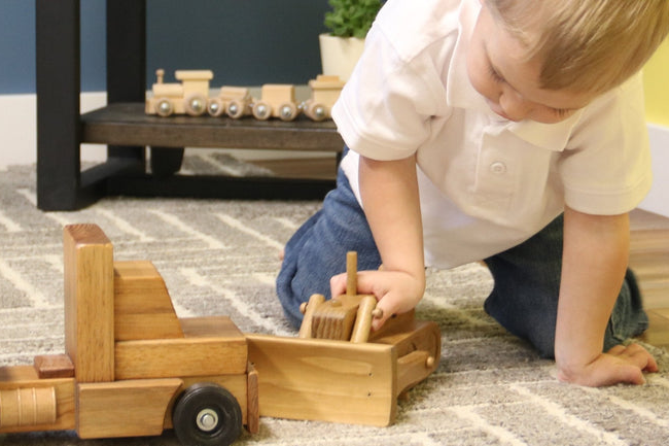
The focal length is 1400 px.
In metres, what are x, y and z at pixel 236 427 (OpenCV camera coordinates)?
(-0.06, 0.13, 0.87)

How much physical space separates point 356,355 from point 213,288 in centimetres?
39

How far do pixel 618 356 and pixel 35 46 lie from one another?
104 cm

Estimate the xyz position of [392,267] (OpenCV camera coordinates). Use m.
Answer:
(0.04, 0.03, 1.02)

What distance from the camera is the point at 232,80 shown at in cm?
210

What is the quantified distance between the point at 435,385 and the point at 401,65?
232 mm

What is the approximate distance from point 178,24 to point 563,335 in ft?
3.87

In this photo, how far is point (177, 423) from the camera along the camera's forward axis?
0.86 m

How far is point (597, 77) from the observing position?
811mm

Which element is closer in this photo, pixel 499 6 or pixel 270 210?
pixel 499 6

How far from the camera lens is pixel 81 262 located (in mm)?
818

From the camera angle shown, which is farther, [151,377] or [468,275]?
[468,275]

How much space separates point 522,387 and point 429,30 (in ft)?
0.87

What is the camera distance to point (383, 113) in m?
0.99

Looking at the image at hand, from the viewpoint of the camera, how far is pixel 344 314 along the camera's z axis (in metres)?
0.93

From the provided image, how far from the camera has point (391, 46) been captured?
3.20ft

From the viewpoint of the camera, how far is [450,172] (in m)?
1.04

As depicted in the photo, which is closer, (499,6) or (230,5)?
(499,6)

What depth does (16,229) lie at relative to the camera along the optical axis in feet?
5.03

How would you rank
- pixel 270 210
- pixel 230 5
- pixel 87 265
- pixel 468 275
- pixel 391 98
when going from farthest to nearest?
1. pixel 230 5
2. pixel 270 210
3. pixel 468 275
4. pixel 391 98
5. pixel 87 265

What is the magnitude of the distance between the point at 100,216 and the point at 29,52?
497 mm

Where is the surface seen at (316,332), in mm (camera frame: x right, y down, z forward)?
(-12, 72, 935)

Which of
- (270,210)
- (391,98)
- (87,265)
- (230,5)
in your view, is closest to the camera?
(87,265)
